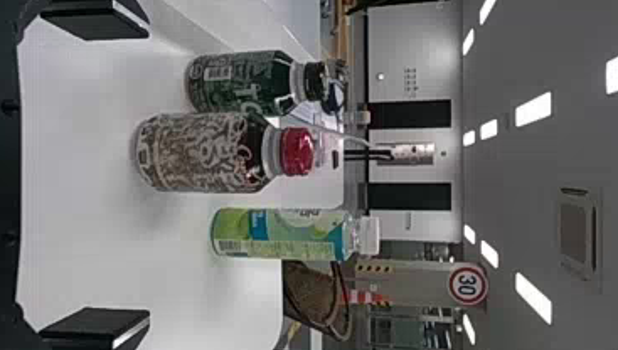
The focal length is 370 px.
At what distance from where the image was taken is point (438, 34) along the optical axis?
7922 mm

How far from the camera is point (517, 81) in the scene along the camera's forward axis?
4.761m

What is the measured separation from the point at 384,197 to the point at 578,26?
5.525 m

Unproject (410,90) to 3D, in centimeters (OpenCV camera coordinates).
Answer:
(228.3, -192.2, 813.4)

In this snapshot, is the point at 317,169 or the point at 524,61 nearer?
the point at 317,169

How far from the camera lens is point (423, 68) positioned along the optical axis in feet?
26.303

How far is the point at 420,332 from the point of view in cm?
743.9

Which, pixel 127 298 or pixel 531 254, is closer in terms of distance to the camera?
pixel 127 298

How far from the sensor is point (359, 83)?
27.706 feet

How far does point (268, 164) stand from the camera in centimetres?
27.9

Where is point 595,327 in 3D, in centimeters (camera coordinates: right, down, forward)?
(235.8, 125.9, 288.5)

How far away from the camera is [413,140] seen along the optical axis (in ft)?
27.063

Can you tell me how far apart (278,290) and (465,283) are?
4373 millimetres

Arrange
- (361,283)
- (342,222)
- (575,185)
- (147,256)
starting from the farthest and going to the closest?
(361,283), (575,185), (342,222), (147,256)

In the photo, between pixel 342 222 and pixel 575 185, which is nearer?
pixel 342 222

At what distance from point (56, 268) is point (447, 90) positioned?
27.849 feet

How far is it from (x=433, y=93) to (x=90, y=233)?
8.453 metres

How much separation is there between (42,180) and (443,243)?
8.457m

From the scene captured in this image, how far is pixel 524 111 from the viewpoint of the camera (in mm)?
4477

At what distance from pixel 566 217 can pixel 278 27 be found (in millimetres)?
3972

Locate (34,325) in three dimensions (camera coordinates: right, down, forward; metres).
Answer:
(-0.153, 0.084, 0.211)

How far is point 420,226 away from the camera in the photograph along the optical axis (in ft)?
26.618

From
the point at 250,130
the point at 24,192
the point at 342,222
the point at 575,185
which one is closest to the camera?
the point at 24,192
